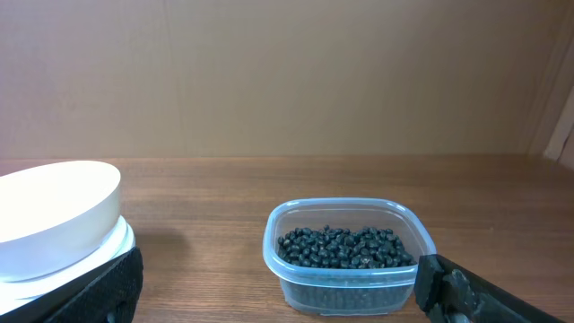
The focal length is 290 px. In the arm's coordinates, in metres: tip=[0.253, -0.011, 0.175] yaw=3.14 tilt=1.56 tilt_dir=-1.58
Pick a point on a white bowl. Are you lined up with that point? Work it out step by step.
White bowl: at (49, 214)
Spot straight below the gripper: below the picture
Gap right in the picture ≈ -0.306 m
Gap up in the picture ≈ 0.236 m
Picture right, in the arm's axes = (cos(yaw), sin(yaw)) = (cos(3.14), sin(3.14)) = (-1.000, 0.002)
Picture up, in the arm's axes = (-sin(yaw), cos(yaw)) = (-0.002, -1.000)
Move = gap right × picture right + gap up × picture up = -0.306 × (-1.000, 0.002) + 0.236 × (-0.002, -1.000) = (0.306, -0.237) m
Target = tip + move = (0.253, -0.011) + (0.306, -0.237) = (0.559, -0.248) m
Length of the move = √(0.306² + (-0.237)²) = 0.387 m
Lined up (within 0.02 m)? 0.387 ≥ 0.02, so no
